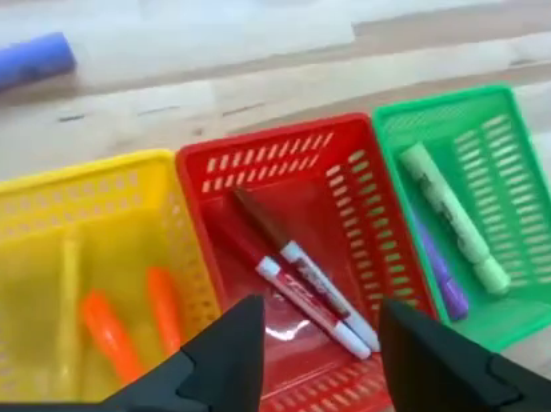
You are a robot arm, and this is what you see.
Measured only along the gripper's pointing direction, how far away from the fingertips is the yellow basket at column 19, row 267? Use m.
It's 0.109 m.
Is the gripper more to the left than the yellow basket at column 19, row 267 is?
no
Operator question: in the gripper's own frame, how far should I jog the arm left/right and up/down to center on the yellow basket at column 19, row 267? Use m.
Aligning the claw with the yellow basket at column 19, row 267 in the tool frame takes 0.151 m to the left and 0.032 m down.
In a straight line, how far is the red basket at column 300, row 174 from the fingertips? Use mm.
Around 182 mm to the red basket at column 300, row 174.
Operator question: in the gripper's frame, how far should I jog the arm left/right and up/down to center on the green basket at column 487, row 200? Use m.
In the tool frame, pointing the fingers straight at the green basket at column 487, row 200 calls for a shift of 0.132 m to the right and 0.021 m down.
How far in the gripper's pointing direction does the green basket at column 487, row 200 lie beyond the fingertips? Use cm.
Estimated 20.6 cm.
